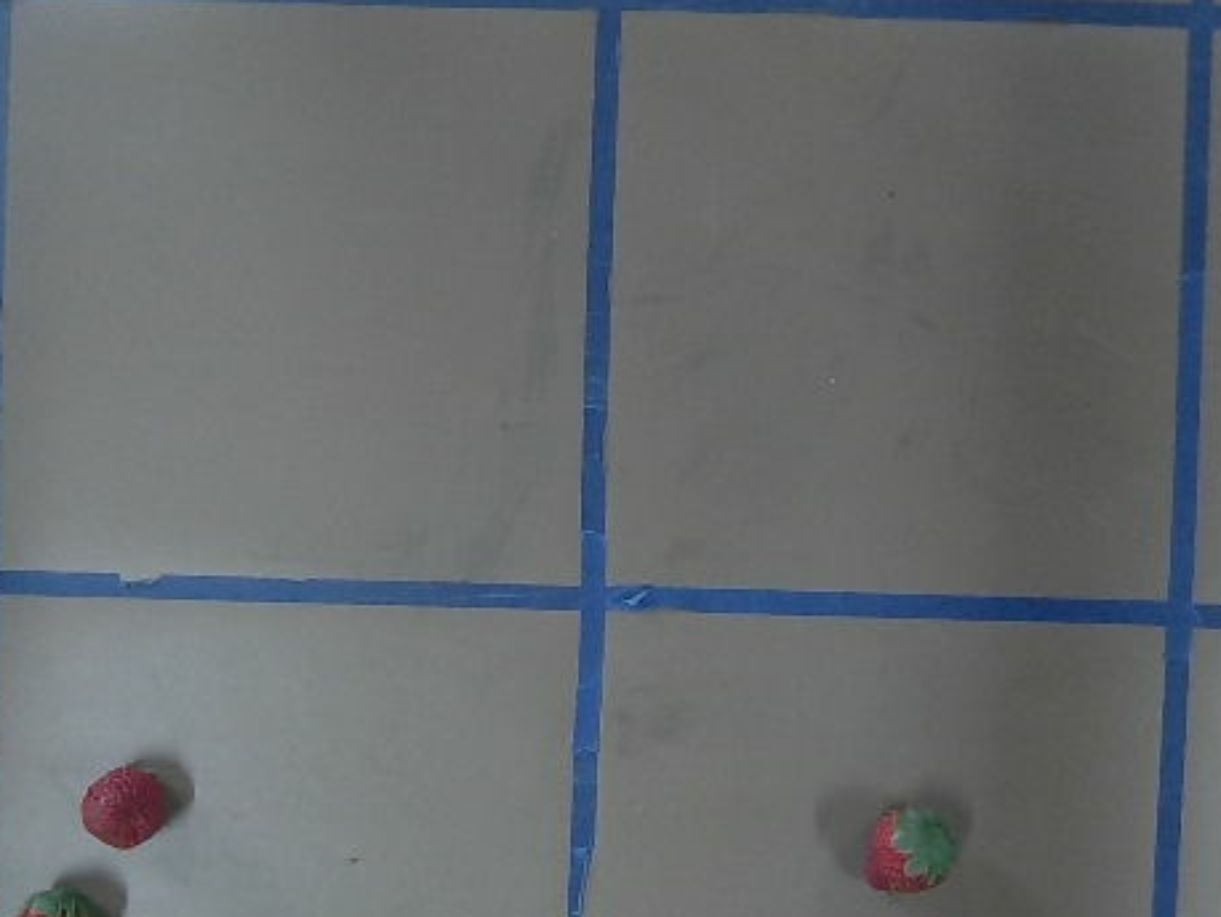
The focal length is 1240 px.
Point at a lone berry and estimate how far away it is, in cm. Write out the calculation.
Position in the image: (910, 849)
Edge pixels: (866, 846), (959, 854)
Size in pixels = sqrt((959 - 866)^2 + (854 - 846)^2) = 93 px
Real size: about 3.5 cm
Distance = focal length * real size / size in pixels = 1240 * 3.5 / 93 = 46.7 cm
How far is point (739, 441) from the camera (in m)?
0.50
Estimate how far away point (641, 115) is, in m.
0.49
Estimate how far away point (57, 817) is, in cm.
50.2
